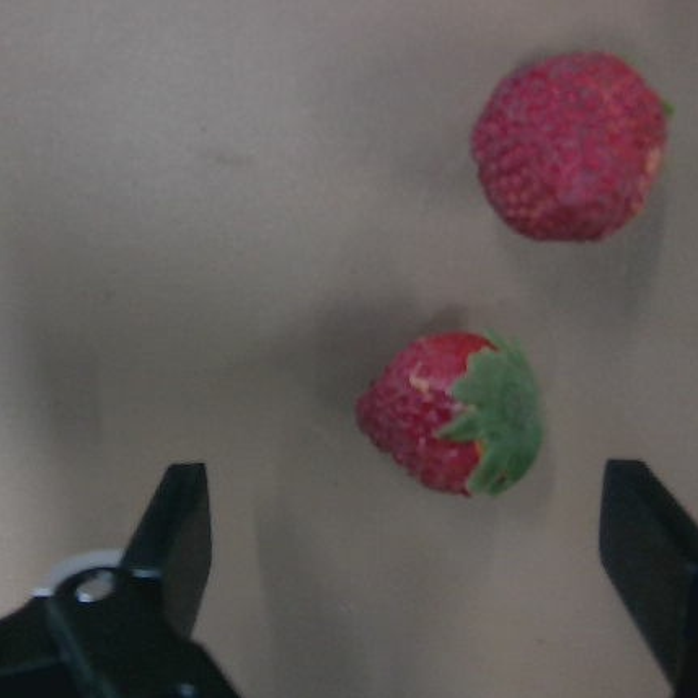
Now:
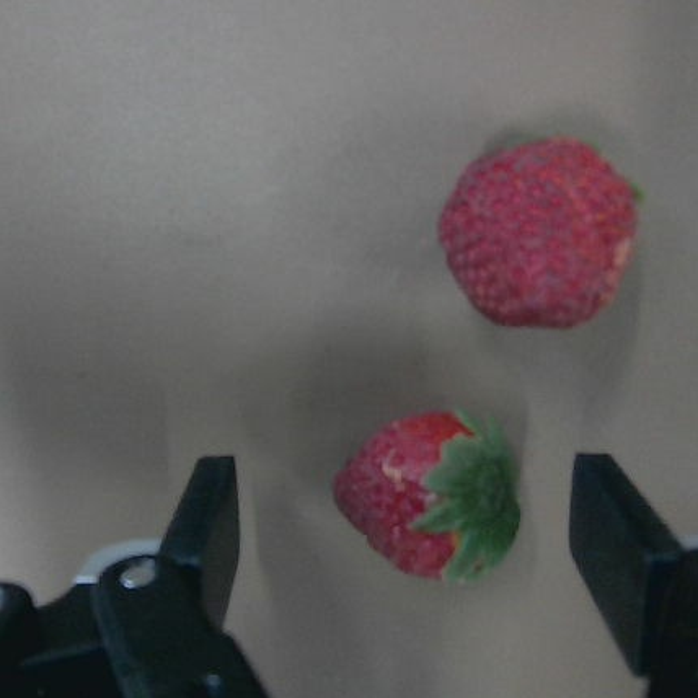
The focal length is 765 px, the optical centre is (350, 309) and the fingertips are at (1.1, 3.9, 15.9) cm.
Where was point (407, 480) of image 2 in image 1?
[434, 389]
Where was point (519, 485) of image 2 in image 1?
[540, 409]
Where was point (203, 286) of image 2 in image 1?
[233, 205]
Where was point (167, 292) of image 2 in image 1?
[197, 212]
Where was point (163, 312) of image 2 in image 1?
[193, 231]
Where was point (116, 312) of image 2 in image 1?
[147, 231]
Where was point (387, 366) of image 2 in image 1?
[413, 288]
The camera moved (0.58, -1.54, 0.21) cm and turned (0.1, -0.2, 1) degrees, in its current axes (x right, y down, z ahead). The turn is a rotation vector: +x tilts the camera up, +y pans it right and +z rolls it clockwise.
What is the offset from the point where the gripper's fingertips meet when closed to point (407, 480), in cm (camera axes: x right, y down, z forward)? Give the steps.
In image 1: (434, 389)
Lens distortion: small
Corrected for the turn = (434, 389) rotated by (-0.1, 0.2, -1) degrees = (438, 389)
Shift in y = 389 - 480 = -91 px
Pixels from centre = 389 - 309 = 80 px
Depth = (focal length * move down - pixels from centre * move ahead) / shift = (765 * (-1.54) - 80 * 0.21) / (-91) = (-1178.1 - 16.8) / (-91) = -1194.9 / (-91) = 13.1 cm
Right of the camera = (x - centre x) * depth / focal length = (407 - 350) * 13.1 / 765 = 1.0 cm
Down from the camera = (y - centre y) * depth / focal length = (480 - 309) * 13.1 / 765 = 2.9 cm
Offset = (right, down, depth) - fingertips = (1.0, 2.9, 13.1) - (1.1, 3.9, 15.9) = (-0.1, -1.0, -2.8) cm
Is that point where the fingertips would close? maybe
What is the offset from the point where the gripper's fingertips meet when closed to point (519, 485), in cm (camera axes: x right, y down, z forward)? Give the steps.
In image 1: (540, 409)
Lens distortion: small
Corrected for the turn = (540, 409) rotated by (-0.1, 0.2, -1) degrees = (545, 407)
Shift in y = 407 - 485 = -78 px
Pixels from centre = 407 - 309 = 98 px
Depth = (focal length * move down - pixels from centre * move ahead) / shift = (765 * (-1.54) - 98 * 0.21) / (-78) = (-1178.1 - 20.58) / (-78) = -1198.68 / (-78) = 15.4 cm
Right of the camera = (x - centre x) * depth / focal length = (519 - 350) * 15.4 / 765 = 3.4 cm
Down from the camera = (y - centre y) * depth / focal length = (485 - 309) * 15.4 / 765 = 3.5 cm
Offset = (right, down, depth) - fingertips = (3.4, 3.5, 15.4) - (1.1, 3.9, 15.9) = (2.3, -0.4, -0.5) cm
Is that point where the fingertips would close? maybe
